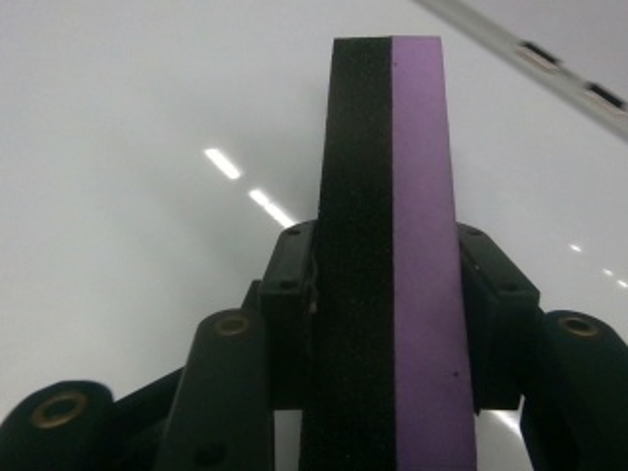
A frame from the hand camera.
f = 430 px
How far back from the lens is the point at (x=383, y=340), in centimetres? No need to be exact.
7 cm.

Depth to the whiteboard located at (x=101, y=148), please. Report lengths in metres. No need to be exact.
0.15 m.

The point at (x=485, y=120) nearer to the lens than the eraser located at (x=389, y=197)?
No.

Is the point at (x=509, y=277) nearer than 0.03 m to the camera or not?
No.

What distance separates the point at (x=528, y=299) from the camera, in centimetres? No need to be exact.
7 cm.

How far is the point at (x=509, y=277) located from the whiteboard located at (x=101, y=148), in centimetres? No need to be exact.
13 cm.

